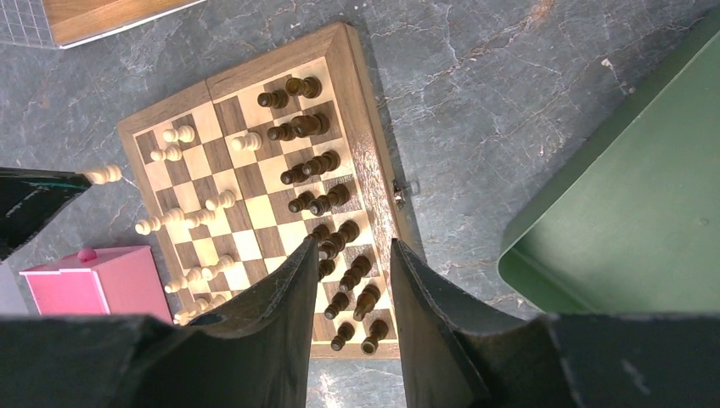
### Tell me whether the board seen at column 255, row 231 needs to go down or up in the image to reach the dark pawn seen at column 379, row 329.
Down

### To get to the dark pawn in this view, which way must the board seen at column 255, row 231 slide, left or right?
Right

